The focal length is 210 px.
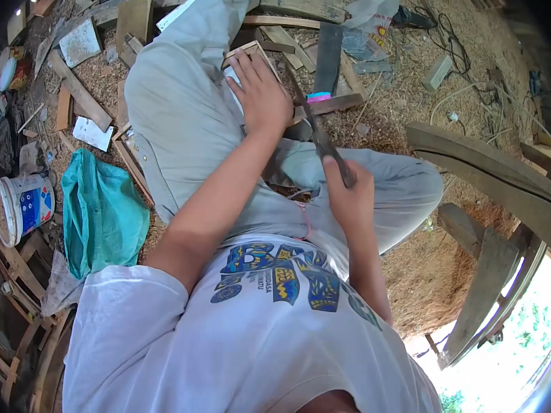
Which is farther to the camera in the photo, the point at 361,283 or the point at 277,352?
the point at 361,283

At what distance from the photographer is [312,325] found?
178 mm

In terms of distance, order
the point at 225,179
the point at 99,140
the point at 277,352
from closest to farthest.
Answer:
the point at 277,352 < the point at 225,179 < the point at 99,140

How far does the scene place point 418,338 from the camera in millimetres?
1536

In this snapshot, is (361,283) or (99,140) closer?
(361,283)

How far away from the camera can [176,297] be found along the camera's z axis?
18.8cm

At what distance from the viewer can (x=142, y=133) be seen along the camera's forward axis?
269 mm

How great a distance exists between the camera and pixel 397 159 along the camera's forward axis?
0.463 m

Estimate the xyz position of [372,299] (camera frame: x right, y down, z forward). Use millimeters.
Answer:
(162, 153, 300)

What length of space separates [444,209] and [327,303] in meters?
0.887

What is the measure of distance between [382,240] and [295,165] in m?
0.297

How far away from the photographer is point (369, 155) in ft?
1.600

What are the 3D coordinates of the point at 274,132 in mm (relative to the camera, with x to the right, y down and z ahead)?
(-1, -123, 337)

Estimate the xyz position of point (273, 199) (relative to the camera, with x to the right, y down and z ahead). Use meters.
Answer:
(-0.004, -0.013, 0.409)

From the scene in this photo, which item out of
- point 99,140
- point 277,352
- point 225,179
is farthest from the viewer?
point 99,140

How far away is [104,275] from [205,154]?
224 mm

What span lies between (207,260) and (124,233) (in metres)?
0.506

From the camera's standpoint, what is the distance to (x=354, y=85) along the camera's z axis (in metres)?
0.549

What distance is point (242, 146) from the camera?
1.101 ft

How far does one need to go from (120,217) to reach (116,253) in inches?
5.21

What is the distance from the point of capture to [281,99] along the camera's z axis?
335 mm

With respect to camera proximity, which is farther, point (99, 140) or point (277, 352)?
point (99, 140)

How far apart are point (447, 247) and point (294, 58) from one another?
1.172m
